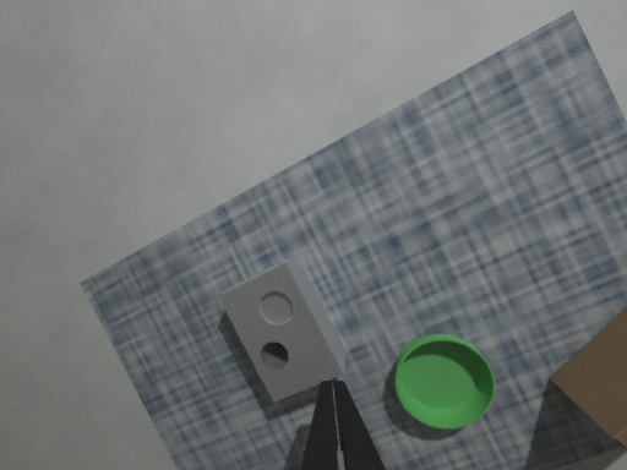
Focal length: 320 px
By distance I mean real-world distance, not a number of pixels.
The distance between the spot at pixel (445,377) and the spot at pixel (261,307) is 11.7 centimetres.
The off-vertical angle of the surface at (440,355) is 90°.
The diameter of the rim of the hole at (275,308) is 2.0 centimetres.
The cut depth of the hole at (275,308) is 0.3 centimetres.
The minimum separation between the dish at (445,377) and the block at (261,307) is 2.9 centimetres.
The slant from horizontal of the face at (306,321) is 1°.
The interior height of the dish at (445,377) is 1.3 centimetres.
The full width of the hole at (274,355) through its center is 1.7 centimetres.
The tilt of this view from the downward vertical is 11°.
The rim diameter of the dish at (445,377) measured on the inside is 5.1 centimetres.
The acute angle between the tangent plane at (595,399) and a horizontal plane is 90°.
